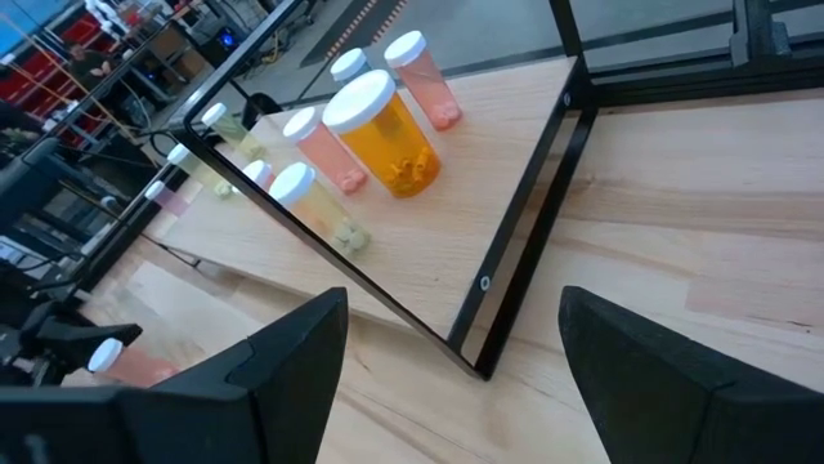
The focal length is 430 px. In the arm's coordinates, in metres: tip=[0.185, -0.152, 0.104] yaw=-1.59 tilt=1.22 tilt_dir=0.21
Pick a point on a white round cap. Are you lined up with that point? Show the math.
White round cap: pixel (292, 181)
Going straight down, the gripper lands at: (581, 443)
Gap right in the image ≈ -0.077 m
Gap up in the image ≈ 0.098 m
Image right, in the arm's axes = (cos(yaw), sin(yaw)) = (cos(-1.59), sin(-1.59)) = (-0.019, -1.000)
Image up, in the arm's axes = (-sin(yaw), cos(yaw)) = (1.000, -0.019)
Move = gap right × image right + gap up × image up = -0.077 × (-0.019, -1.000) + 0.098 × (1.000, -0.019) = (0.099, 0.075) m
New position = tip + move = (0.185, -0.152) + (0.099, 0.075) = (0.284, -0.077) m
Length of the move = √(0.099² + 0.075²) = 0.124 m
Lined up (within 0.02 m)? 0.124 ≥ 0.02, so no
